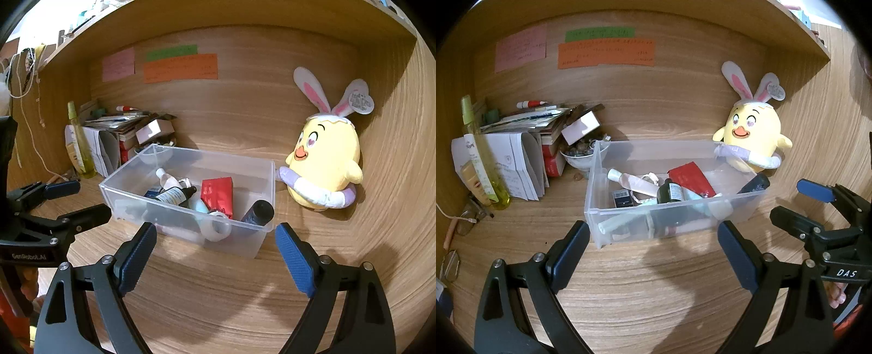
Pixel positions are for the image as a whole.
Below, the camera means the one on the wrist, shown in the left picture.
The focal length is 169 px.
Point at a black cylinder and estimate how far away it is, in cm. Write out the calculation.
Position in the image: (259, 212)
Opposite edges: (252, 224), (269, 203)
Size in pixels = sqrt((269 - 252)^2 + (224 - 203)^2) = 27 px
Actual size ≈ 2.9 cm
Distance = focal length * actual size / size in pixels = 169 * 2.9 / 27 = 18.2 cm
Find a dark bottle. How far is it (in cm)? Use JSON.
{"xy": [175, 196], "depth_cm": 24.2}
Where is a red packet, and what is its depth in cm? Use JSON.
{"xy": [216, 195], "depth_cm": 28.8}
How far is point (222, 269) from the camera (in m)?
0.203
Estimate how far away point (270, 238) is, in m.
0.243
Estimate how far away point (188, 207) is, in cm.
26.7
